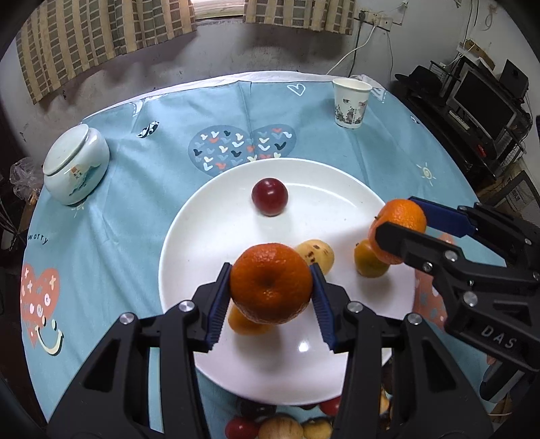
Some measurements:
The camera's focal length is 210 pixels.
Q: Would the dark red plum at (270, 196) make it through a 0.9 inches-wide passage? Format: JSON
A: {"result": false}
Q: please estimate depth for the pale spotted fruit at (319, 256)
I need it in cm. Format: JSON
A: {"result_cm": 17.3}
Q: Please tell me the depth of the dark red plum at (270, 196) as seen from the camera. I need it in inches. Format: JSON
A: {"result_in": 8.2}
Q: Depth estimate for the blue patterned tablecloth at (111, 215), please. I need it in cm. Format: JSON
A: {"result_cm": 22.0}
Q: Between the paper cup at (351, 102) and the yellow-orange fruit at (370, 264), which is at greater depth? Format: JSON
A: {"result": "paper cup"}
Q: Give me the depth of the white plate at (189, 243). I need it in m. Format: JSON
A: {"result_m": 0.196}
